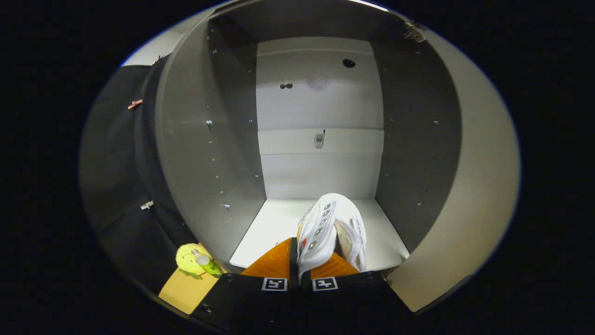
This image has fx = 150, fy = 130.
From the camera, how far is the shoe cabinet seen at (320,116), in centimetres? No need to be exact.

36cm

Tell me the distance between the camera and pixel (417,104). (in centimetres) No need to be exact.

19cm

What's the depth to the cell phone seen at (319,140), in centimetres? No need to be exact.

38cm

Looking at this photo, what's the depth of pixel (351,161), in centimetres? No need to be exact.

39cm

